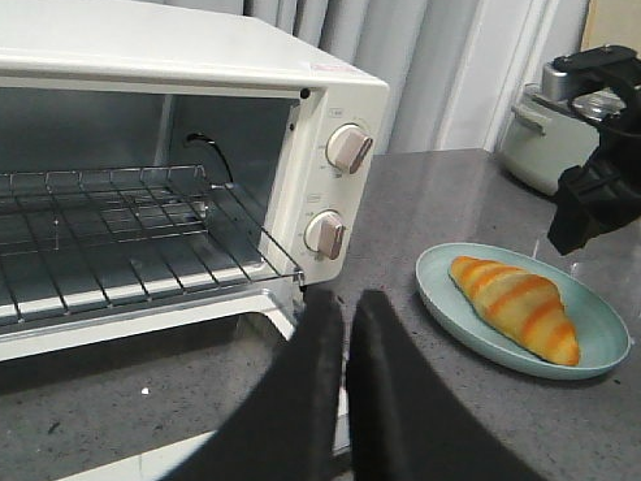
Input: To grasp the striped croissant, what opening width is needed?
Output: 6.3 centimetres.
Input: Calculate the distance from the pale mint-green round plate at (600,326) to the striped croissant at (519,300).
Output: 11.0 centimetres.
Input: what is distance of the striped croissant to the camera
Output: 56.7 centimetres.
